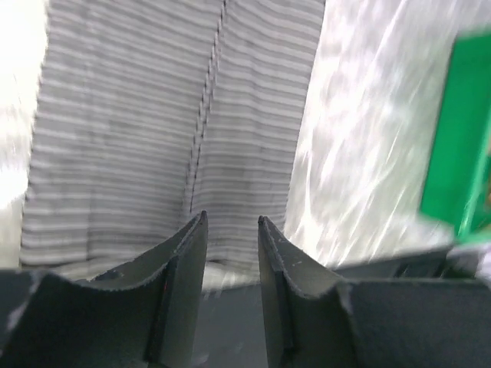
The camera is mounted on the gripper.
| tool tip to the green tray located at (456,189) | 30.5 cm. |
